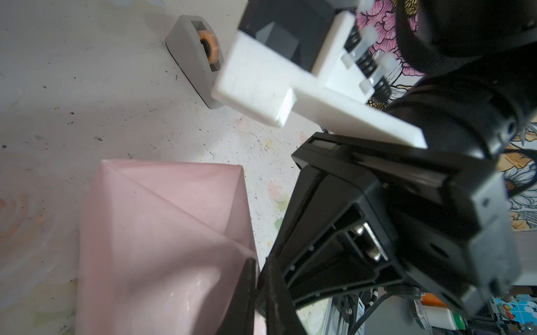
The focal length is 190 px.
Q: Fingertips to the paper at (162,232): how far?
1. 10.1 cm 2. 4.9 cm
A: 2.
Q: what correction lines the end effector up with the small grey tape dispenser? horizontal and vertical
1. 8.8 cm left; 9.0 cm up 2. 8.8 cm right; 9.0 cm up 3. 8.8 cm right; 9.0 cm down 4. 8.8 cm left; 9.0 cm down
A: 1.
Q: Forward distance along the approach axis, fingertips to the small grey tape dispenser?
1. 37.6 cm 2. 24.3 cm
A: 2.
